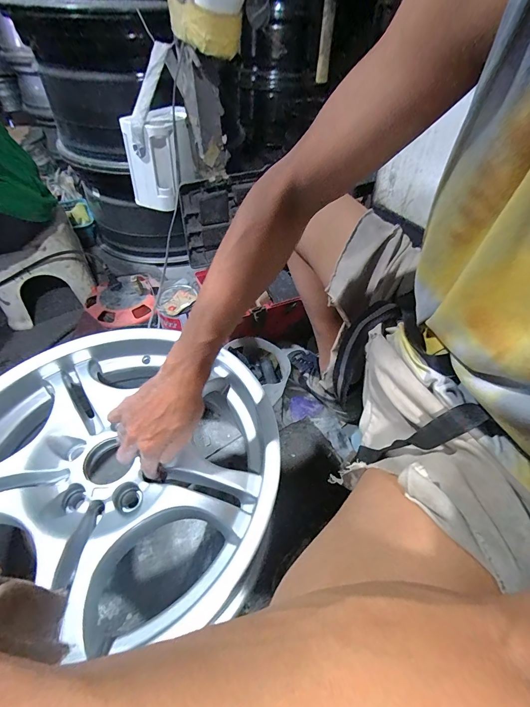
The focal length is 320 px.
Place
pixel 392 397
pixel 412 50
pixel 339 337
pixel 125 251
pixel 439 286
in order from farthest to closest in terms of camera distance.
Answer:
pixel 125 251
pixel 339 337
pixel 392 397
pixel 439 286
pixel 412 50

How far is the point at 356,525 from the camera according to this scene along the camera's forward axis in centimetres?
25.9

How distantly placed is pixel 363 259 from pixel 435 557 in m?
0.394

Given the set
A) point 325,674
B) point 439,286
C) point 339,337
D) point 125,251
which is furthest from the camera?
point 125,251

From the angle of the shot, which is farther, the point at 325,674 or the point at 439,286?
the point at 439,286

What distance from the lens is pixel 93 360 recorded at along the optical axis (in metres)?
0.557

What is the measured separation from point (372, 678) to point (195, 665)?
65 millimetres

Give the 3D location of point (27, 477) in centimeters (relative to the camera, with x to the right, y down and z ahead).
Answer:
(-31.3, 16.4, 42.0)

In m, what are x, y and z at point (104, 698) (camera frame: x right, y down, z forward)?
(-0.051, 0.109, 0.101)

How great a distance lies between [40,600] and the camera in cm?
20.0

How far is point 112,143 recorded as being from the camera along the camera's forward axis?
0.763m

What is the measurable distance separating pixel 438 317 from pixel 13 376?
590 mm

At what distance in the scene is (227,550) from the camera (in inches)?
15.28

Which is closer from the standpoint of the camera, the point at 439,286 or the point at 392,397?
the point at 439,286

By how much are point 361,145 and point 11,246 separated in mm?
713

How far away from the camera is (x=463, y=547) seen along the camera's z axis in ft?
0.743

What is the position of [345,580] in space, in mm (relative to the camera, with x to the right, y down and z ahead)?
(51, 143, 201)

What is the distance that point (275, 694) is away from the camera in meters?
0.110

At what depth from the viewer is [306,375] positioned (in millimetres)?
704

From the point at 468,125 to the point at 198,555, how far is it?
61.2cm

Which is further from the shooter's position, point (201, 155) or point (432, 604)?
point (201, 155)

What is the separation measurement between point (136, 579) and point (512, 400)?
0.561 meters

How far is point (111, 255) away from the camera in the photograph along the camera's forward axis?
3.387ft
